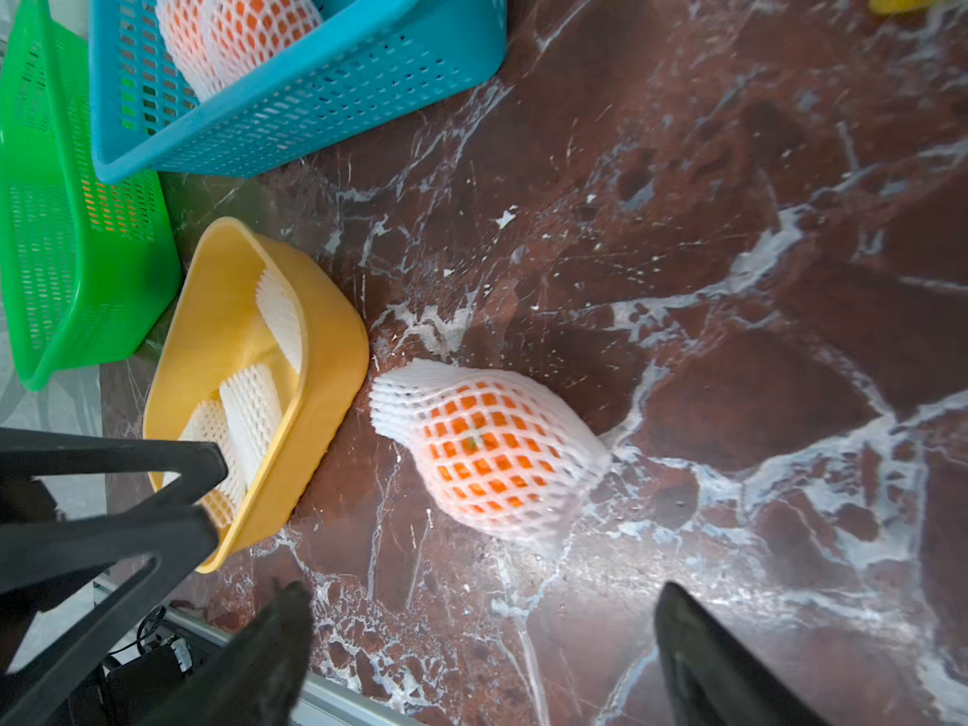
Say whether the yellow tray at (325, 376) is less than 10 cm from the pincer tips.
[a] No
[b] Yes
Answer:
a
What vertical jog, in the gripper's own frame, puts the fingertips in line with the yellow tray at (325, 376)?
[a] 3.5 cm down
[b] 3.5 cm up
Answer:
a
